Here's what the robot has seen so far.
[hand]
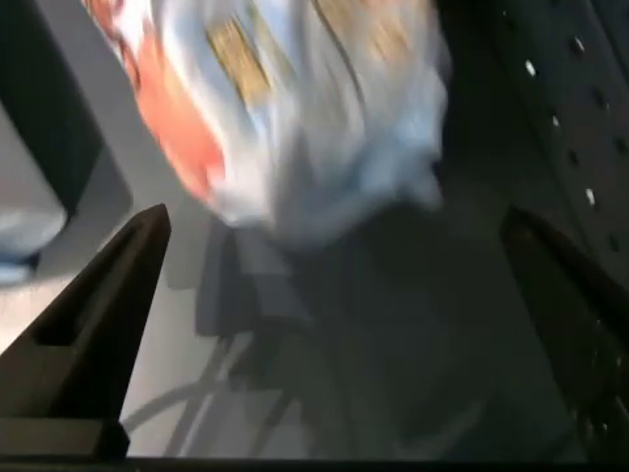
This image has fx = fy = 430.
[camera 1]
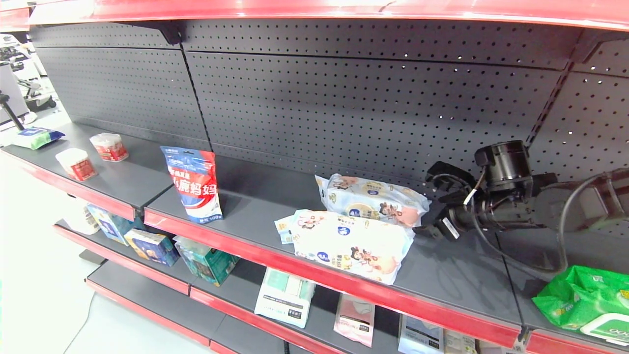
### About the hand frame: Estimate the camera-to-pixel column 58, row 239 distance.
It's 17.2 cm away.

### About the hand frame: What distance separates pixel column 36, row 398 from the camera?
Close to 6.5 cm.

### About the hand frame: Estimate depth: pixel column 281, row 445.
Maybe 19.6 cm.

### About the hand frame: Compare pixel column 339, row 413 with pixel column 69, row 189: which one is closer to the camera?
Pixel column 69, row 189 is closer.

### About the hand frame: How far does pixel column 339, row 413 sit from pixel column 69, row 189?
About 15.8 cm apart.

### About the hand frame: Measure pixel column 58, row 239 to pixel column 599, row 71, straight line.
Straight line: 23.9 cm.

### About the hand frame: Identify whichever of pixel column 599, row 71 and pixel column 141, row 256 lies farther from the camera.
My answer is pixel column 599, row 71.

